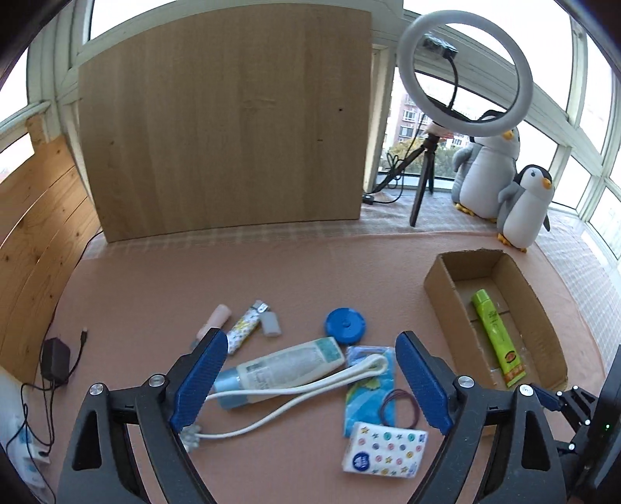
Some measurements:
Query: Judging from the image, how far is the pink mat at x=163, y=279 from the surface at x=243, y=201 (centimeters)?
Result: Roughly 19.5 cm
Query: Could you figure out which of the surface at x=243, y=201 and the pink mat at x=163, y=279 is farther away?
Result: The surface at x=243, y=201
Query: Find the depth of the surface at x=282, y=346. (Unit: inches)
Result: Roughly 10.8 in
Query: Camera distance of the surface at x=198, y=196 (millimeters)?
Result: Roughly 382 mm
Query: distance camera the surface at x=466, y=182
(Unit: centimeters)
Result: Roughly 48.4 cm
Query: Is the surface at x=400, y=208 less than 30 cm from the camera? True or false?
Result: False
